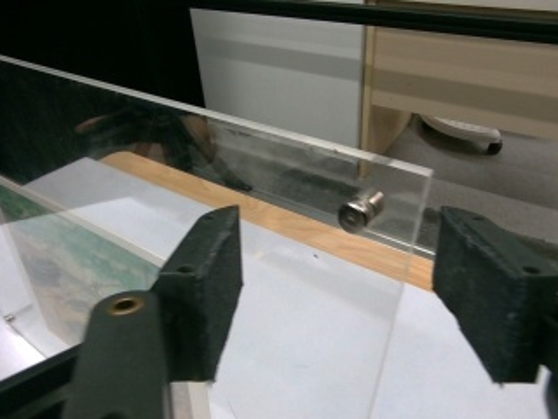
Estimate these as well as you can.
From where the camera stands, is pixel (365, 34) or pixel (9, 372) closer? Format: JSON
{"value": "pixel (9, 372)"}

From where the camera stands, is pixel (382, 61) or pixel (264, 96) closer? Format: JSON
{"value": "pixel (382, 61)"}

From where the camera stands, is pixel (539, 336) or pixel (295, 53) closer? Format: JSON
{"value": "pixel (539, 336)"}

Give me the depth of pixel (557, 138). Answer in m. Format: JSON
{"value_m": 1.06}

